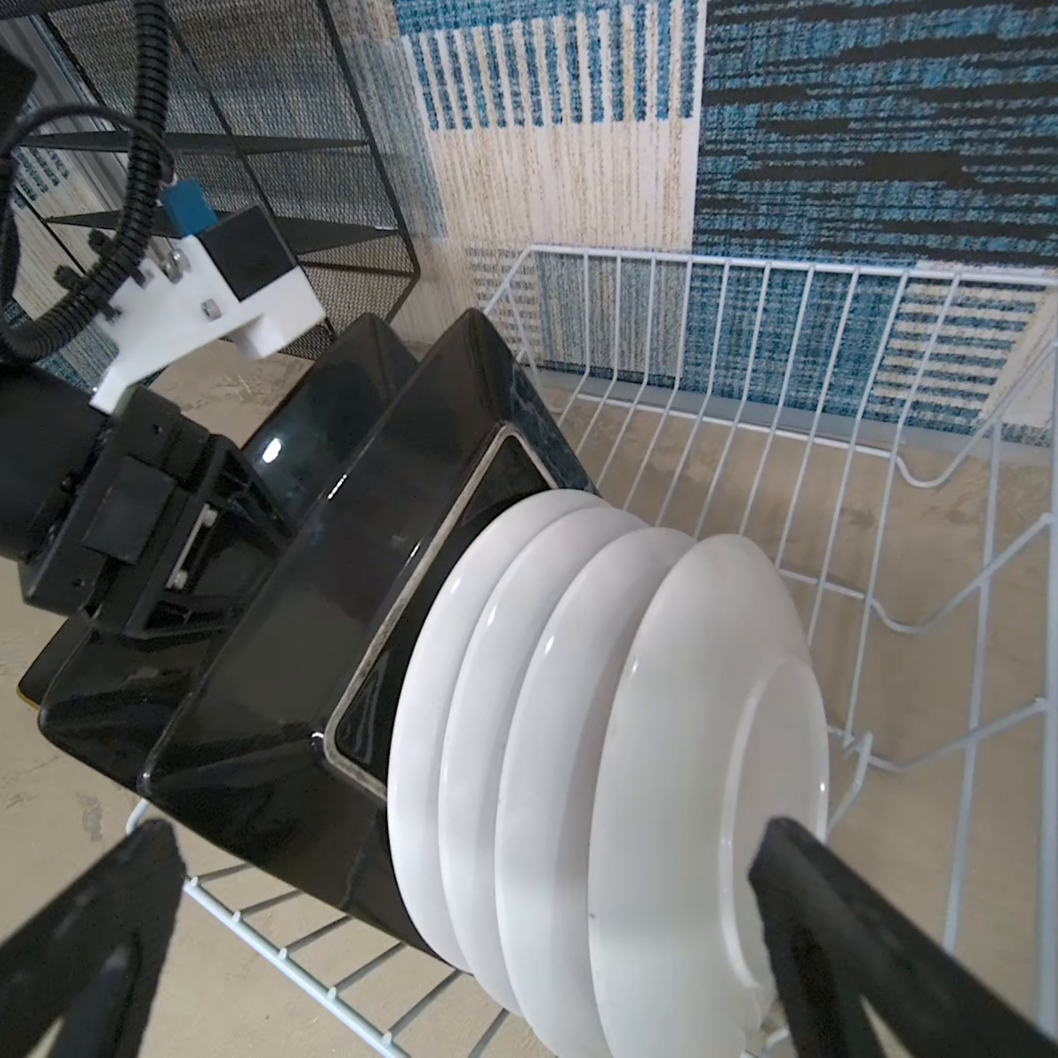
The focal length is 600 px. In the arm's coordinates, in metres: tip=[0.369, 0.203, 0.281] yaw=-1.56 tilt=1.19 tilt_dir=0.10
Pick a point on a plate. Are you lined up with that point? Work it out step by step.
Plate: at (716, 751)
Spot straight below the gripper: (552, 959)
Offset right in the picture ≈ 0.061 m
Offset up in the picture ≈ 0.048 m
Picture right, in the arm's axes = (cos(yaw), sin(yaw)) = (cos(-1.56), sin(-1.56)) = (0.011, -1.000)
Picture up, in the arm's axes = (-sin(yaw), cos(yaw)) = (1.000, 0.011)
Move = offset right · picture right + offset up · picture up = 0.061 · (0.011, -1.000) + 0.048 · (1.000, 0.011) = (0.049, -0.060) m
New position = tip + move = (0.369, 0.203) + (0.049, -0.060) = (0.418, 0.143) m
Length of the move = √(0.049² + (-0.060)²) = 0.077 m
Lined up (within 0.02 m)? 0.077 ≥ 0.02, so no
